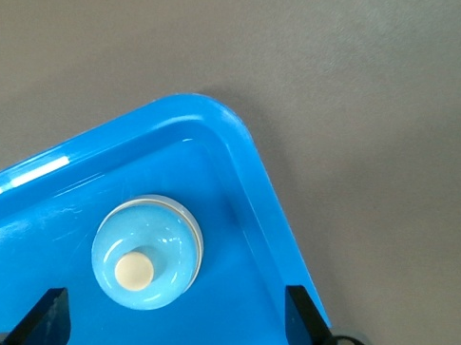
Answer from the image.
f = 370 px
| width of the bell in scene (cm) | 6 |
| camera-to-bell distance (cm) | 19 |
